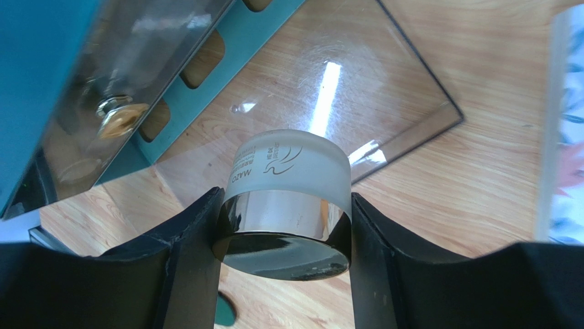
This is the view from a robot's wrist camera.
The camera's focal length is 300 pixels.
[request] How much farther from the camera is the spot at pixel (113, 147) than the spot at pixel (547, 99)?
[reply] approx. 3.4 inches
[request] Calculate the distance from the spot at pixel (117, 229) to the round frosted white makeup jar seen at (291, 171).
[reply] approx. 18.7 inches
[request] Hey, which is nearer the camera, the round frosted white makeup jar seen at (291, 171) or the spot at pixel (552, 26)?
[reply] the round frosted white makeup jar seen at (291, 171)
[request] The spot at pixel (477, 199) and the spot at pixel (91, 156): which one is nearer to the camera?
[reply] the spot at pixel (477, 199)
